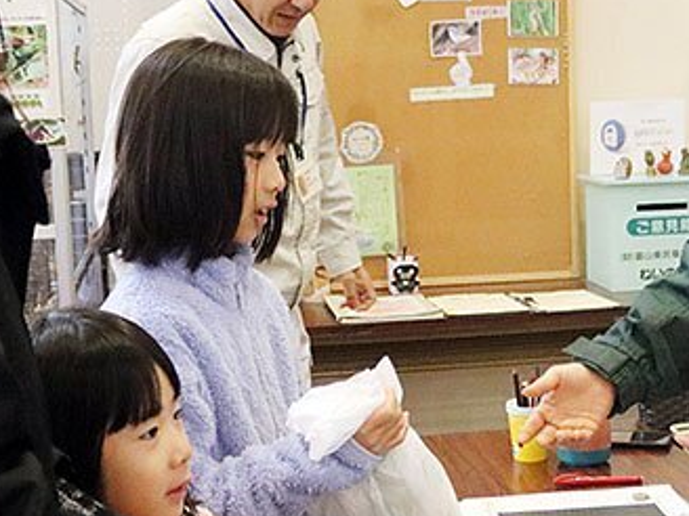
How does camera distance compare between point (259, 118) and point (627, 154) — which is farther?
point (627, 154)

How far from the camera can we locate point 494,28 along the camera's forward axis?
4.06 m

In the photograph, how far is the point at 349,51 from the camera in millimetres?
3999

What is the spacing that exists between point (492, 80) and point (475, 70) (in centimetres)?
6

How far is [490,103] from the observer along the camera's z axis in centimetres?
407

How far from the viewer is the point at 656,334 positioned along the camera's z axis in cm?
182

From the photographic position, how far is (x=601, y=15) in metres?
4.13

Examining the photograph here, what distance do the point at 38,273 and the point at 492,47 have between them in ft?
4.98

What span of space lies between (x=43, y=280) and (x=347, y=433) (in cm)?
250

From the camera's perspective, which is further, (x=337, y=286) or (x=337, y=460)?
(x=337, y=286)

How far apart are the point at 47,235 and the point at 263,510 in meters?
2.36

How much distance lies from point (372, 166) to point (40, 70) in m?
1.03

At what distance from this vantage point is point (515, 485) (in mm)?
2041

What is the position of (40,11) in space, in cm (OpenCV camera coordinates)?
(-80, -65, 354)

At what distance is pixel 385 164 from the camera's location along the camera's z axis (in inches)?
159

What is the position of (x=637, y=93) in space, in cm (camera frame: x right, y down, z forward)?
(93, -52, 416)

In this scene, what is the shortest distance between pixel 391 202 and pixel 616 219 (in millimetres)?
685

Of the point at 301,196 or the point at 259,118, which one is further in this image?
the point at 301,196

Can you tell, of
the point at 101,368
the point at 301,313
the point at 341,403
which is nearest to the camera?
the point at 101,368

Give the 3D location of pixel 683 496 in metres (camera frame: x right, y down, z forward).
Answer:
(0.50, 0.35, 1.92)

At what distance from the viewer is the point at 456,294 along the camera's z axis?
4048mm

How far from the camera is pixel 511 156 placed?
410cm

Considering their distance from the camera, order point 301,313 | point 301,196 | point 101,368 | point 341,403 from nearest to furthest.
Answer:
point 101,368 < point 341,403 < point 301,196 < point 301,313
